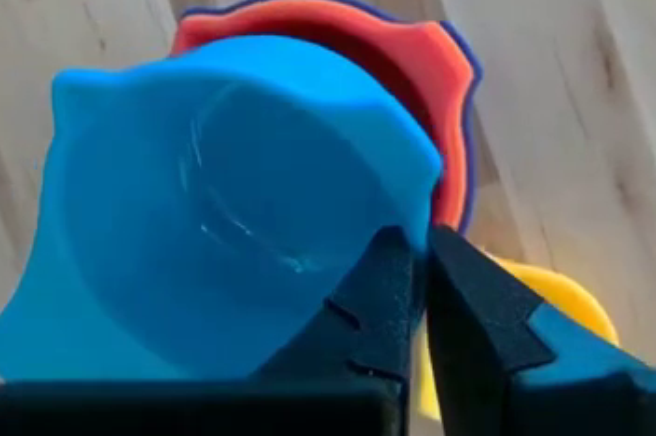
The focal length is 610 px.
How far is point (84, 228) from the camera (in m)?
0.120
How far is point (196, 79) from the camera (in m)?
0.114
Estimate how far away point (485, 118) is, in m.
0.187
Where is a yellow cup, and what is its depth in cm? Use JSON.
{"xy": [576, 299], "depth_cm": 16.4}
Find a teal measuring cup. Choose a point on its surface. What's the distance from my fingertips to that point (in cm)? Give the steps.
Where the fingertips would meet: at (420, 251), depth ~ 10.9 cm
Teal measuring cup: at (241, 155), depth ~ 12.8 cm
Ahead = object depth - fingertip depth = 12.8 - 10.9 = 1.9 cm
Right of the fingertips ~ -3.6 cm
Down from the fingertips ~ -1.7 cm
Total distance = sqrt(ahead**2 + right**2 + down**2) = sqrt(1.9**2 + (-3.6)**2 + (-1.7)**2) = 4.4 cm
